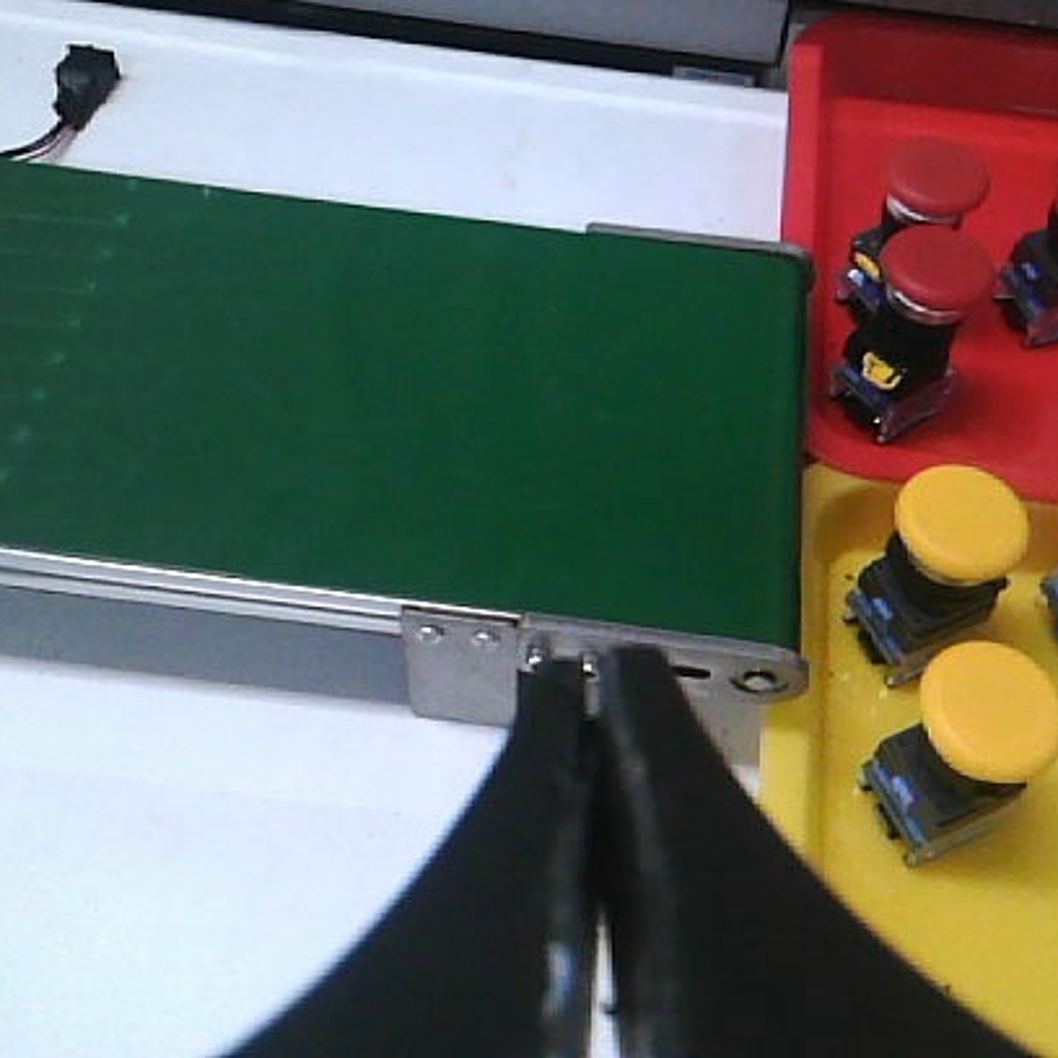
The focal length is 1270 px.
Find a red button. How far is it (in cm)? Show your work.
Location: (937, 177)
Opposite edges: (888, 178), (986, 178)
Apparent span = 986 - 888 = 98 px
Actual span ≈ 3.5 cm
Distance from the camera = focal length * actual span / apparent span = 1270 * 3.5 / 98 = 45.4 cm
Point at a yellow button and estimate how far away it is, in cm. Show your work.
Location: (994, 714)
Opposite edges: (993, 644), (993, 781)
Apparent span = 781 - 644 = 137 px
Actual span ≈ 3.6 cm
Distance from the camera = focal length * actual span / apparent span = 1270 * 3.6 / 137 = 33.4 cm
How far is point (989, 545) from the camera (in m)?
0.362
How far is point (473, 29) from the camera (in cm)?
60.6
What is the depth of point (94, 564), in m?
0.356
